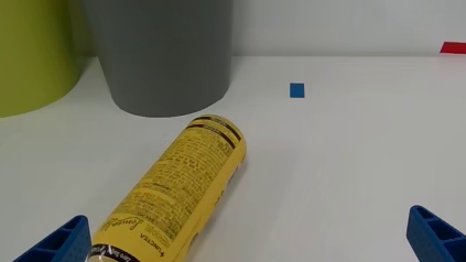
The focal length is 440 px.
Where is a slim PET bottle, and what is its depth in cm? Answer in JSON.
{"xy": [173, 210], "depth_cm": 31.3}
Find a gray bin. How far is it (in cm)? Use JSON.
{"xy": [155, 2], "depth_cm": 43.4}
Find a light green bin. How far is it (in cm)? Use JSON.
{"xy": [20, 11], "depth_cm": 47.3}
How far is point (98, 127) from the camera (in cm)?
50.3
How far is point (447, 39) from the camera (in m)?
0.64
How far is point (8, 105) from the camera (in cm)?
51.9
